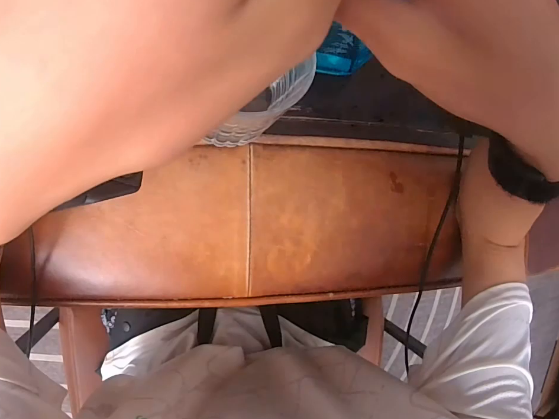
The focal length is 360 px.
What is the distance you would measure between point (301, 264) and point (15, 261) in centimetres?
23.7

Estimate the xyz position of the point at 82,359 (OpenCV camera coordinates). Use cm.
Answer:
(-31.0, 24.8, 49.0)

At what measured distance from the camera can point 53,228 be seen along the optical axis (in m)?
0.24

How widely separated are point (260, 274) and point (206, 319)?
0.23 meters

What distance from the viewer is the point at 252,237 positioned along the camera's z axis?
283mm

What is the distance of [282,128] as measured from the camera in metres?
0.29

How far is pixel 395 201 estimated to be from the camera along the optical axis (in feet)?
1.03

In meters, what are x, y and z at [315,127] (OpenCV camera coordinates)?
(0.032, -0.066, 0.294)

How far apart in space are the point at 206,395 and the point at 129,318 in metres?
0.21

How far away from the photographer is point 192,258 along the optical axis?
0.27 m

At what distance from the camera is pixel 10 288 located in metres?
0.23

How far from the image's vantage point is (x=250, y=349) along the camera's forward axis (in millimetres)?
462

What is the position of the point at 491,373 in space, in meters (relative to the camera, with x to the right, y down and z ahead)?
(0.172, 0.116, 0.224)

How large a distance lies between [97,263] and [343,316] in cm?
44.0

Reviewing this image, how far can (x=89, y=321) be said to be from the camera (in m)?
0.51

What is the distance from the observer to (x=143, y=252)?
10.34 inches
